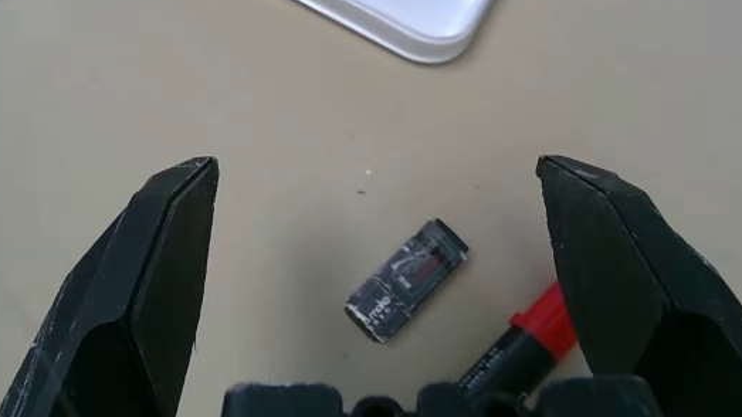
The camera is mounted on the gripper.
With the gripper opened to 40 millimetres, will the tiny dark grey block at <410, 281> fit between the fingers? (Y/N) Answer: Y
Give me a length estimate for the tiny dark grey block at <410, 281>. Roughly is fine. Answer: 45 millimetres
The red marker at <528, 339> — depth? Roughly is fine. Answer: 179 millimetres
